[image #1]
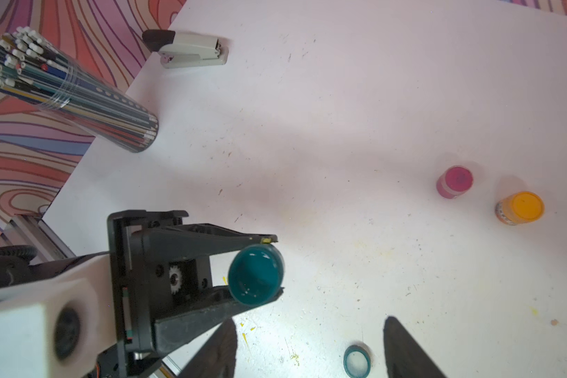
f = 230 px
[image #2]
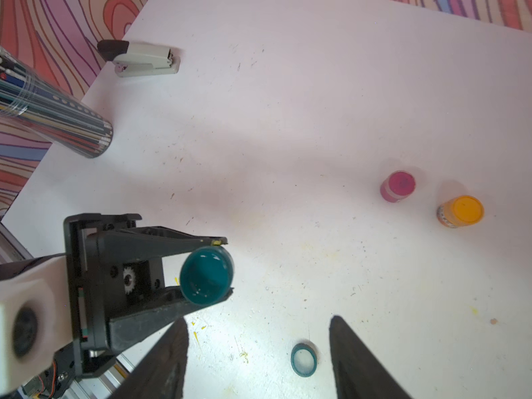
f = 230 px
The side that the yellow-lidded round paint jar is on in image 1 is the right.
